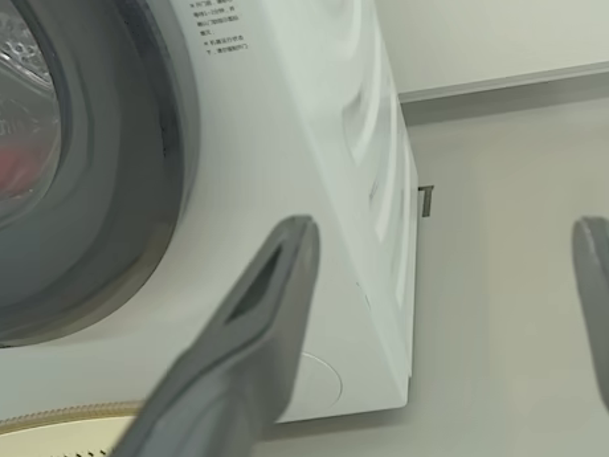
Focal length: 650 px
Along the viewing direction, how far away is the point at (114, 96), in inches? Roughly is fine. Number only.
16

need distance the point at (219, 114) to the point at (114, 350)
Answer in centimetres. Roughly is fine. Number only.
27

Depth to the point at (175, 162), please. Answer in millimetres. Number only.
429

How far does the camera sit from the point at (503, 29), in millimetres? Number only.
956

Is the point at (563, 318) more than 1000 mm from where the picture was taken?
No.

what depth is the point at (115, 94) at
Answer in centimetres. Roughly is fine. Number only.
41

